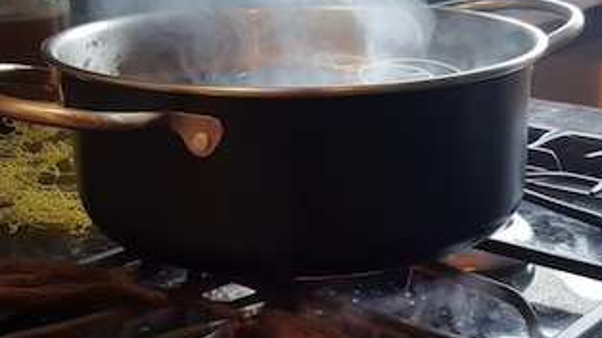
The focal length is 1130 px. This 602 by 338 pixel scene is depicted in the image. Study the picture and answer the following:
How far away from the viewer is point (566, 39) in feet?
2.27

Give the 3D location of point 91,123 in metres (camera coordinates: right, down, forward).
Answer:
(-0.10, -0.02, 0.54)

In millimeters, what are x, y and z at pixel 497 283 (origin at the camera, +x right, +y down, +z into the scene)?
(115, 67, 664)

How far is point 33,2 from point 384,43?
0.40 m

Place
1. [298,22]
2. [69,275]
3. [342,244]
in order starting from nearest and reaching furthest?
[342,244]
[69,275]
[298,22]

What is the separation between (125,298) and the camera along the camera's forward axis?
64 cm

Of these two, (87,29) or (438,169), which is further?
(87,29)

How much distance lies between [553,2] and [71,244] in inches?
14.7

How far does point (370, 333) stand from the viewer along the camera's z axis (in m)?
0.63

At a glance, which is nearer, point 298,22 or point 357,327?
point 357,327

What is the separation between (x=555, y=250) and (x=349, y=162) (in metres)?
0.25

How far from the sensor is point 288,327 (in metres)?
0.61

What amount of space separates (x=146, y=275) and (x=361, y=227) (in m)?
0.21

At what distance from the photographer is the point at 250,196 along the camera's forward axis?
0.56 metres

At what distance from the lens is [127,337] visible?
25.7 inches

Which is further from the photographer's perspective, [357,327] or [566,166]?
[566,166]

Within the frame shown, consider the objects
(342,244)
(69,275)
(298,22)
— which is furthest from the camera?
(298,22)

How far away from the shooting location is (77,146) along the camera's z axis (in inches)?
25.3

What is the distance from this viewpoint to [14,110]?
0.56 meters

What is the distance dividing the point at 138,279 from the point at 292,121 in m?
0.22

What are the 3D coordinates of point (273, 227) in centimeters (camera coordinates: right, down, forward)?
(-1, 3, 57)

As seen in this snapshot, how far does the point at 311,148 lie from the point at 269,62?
29 centimetres

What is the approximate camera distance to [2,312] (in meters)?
0.67
